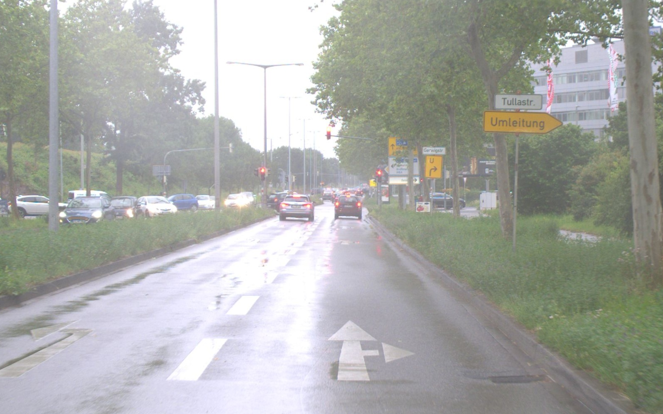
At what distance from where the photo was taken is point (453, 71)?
124 feet

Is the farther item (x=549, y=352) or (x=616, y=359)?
(x=549, y=352)

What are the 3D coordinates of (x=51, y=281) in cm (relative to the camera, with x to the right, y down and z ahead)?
(-400, 106, 2057)

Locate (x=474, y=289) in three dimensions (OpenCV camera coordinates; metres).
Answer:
(2.08, 1.19, 20.92)

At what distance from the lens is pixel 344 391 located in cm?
1096

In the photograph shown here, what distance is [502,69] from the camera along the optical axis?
3347cm

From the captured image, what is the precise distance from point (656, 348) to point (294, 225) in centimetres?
6974

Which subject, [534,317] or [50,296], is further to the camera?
[50,296]

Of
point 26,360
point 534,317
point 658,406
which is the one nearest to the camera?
point 658,406

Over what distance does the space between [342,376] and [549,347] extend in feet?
7.11

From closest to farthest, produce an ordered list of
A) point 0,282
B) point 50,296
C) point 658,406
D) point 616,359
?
point 658,406
point 616,359
point 0,282
point 50,296

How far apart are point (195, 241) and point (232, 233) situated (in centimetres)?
1073

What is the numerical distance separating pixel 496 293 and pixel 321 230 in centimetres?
5981

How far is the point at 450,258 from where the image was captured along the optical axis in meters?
27.0

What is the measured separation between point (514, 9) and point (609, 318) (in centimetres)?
1616

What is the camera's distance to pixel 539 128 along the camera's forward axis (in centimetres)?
2238

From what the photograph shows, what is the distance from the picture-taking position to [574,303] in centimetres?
1454

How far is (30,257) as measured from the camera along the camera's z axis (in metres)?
20.2

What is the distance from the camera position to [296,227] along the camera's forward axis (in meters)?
78.7

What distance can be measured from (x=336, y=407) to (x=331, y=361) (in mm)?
2799

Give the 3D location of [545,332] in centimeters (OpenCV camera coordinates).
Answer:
(210, 122, 1402)

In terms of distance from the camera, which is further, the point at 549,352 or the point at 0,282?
the point at 0,282

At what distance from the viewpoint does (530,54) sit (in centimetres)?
3364
